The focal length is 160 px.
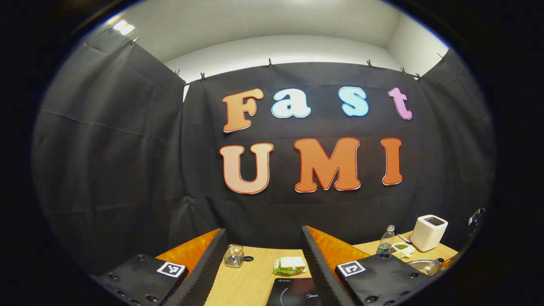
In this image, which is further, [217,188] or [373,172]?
[217,188]

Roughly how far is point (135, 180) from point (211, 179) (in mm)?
454

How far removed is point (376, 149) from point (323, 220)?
0.507 metres

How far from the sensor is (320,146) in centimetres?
76.0

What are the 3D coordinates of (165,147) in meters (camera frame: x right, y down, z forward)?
(-0.581, -0.043, 0.705)

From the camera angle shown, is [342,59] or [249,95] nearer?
[249,95]

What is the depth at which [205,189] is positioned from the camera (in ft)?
2.759

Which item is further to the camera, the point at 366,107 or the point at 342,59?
the point at 342,59

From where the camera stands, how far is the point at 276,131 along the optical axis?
831mm

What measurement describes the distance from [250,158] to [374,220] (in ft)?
2.636

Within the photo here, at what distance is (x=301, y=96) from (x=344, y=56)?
124.9 centimetres

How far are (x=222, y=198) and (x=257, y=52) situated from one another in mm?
1940

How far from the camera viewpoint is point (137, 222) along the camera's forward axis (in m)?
0.406

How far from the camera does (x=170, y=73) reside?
0.818m

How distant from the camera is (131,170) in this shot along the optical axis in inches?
17.94

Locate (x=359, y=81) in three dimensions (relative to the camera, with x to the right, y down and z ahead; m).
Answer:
(0.592, -0.546, 0.810)

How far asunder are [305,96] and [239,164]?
0.585 m

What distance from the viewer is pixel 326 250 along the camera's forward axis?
9.2 centimetres

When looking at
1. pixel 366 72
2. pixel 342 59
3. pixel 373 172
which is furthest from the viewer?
pixel 342 59

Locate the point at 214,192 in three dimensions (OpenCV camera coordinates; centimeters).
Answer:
(-33.7, 26.4, 83.8)

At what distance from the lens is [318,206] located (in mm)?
709

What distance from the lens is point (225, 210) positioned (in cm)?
80.2

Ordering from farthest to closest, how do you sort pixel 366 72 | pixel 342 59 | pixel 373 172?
pixel 342 59, pixel 366 72, pixel 373 172
